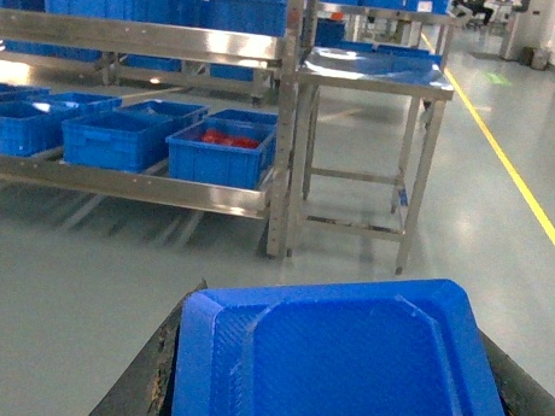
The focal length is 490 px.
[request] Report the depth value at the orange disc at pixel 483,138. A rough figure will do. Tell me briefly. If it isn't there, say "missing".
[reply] missing
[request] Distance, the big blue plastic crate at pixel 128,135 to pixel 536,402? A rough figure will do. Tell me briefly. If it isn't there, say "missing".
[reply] Roughly 1898 millimeters in a straight line.
